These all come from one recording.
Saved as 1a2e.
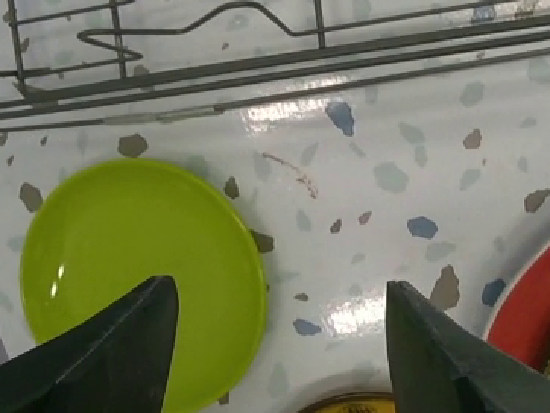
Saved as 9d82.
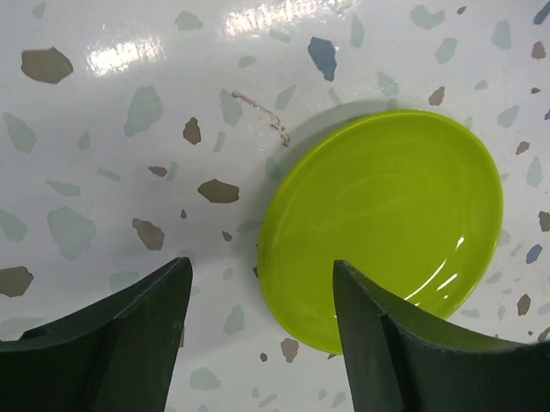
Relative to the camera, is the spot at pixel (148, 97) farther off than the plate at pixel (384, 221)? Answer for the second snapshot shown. no
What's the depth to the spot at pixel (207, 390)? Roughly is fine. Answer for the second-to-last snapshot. The spot at pixel (207, 390) sits 34 cm from the camera.
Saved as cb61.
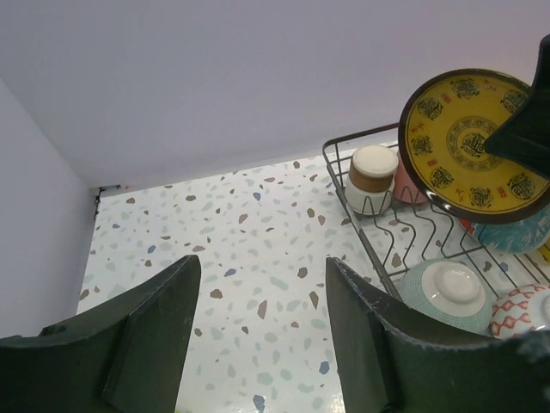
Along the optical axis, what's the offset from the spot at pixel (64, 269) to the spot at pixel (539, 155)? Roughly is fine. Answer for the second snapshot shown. Taking the spot at pixel (64, 269) as the reference, the spot at pixel (539, 155) is farther away by 4 cm.
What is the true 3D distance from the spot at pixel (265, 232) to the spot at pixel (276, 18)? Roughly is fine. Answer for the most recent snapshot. The spot at pixel (265, 232) and the spot at pixel (276, 18) sit about 32 cm from each other.
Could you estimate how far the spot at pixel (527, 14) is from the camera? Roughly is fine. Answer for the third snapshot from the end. The spot at pixel (527, 14) is at a depth of 29 cm.
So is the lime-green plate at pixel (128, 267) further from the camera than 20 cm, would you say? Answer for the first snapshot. yes
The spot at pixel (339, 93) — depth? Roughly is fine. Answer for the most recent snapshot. Looking through the camera, the spot at pixel (339, 93) is about 60 cm away.
